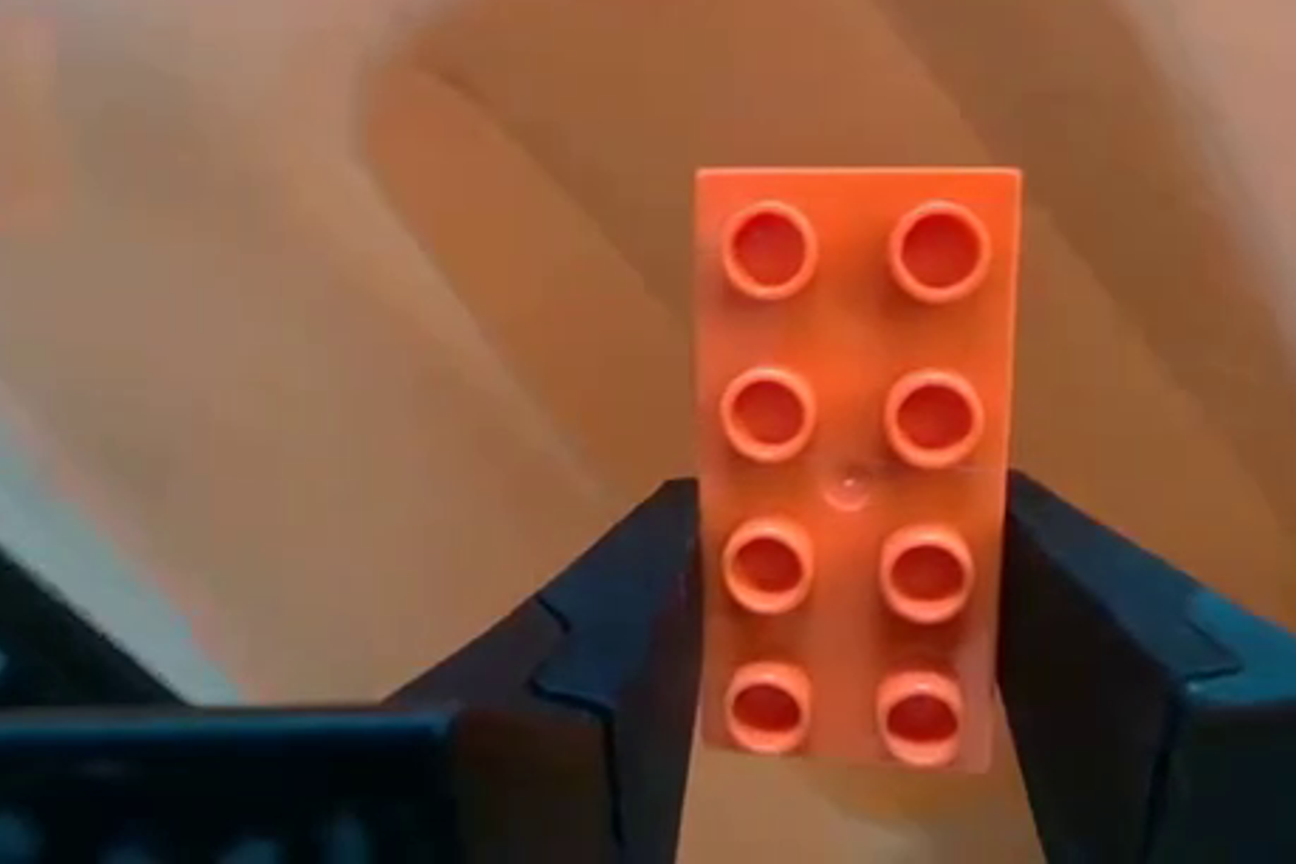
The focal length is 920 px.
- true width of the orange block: 3.0 cm
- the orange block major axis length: 5.9 cm
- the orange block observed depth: 8.8 cm
